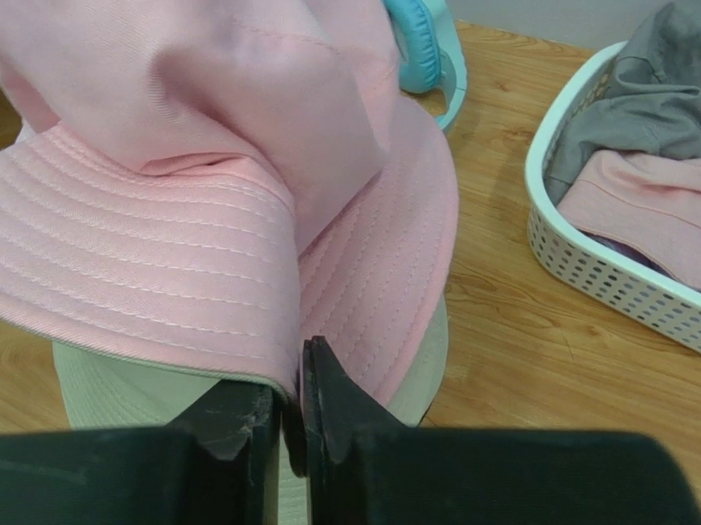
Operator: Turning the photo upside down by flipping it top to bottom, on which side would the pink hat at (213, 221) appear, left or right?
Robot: Left
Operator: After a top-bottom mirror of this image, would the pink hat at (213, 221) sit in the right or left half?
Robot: Left
